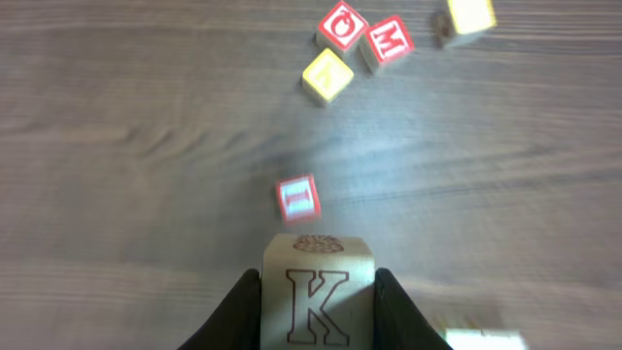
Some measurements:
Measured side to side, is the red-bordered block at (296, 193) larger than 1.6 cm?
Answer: Yes.
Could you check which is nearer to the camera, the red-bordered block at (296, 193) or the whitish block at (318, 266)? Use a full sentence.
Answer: Between the red-bordered block at (296, 193) and the whitish block at (318, 266), the one more in the foreground is the whitish block.
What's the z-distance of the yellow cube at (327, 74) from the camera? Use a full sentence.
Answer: The distance from the camera to the yellow cube at (327, 74) is 24.5 cm.
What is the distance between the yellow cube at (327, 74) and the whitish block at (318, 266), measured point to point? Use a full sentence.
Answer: Between the yellow cube at (327, 74) and the whitish block at (318, 266), the distance is 19.1 cm.
